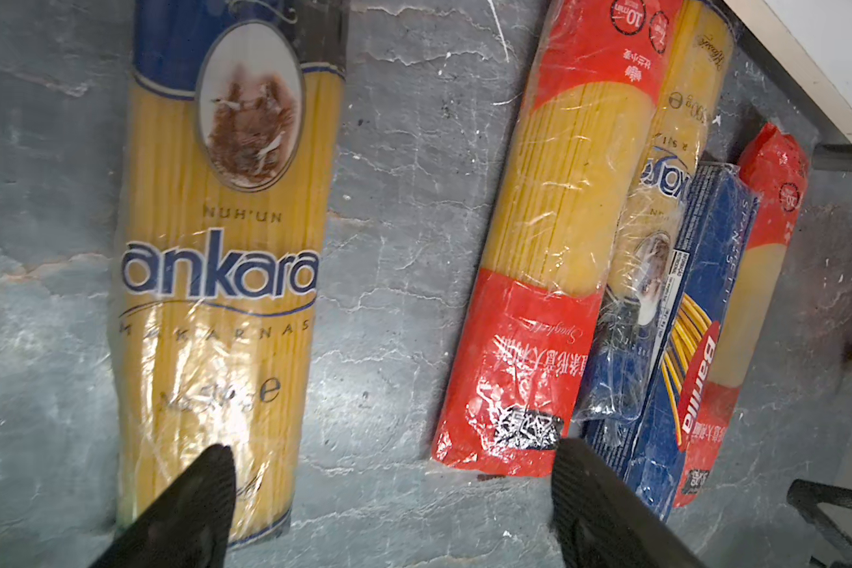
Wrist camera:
EE vertical move in image to aim at the lone Ankara bag at x=223, y=229 - Up
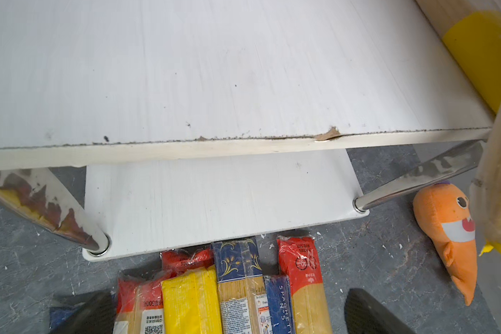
EE vertical move in image to aim at the shelved bag at x=477, y=40 - Up
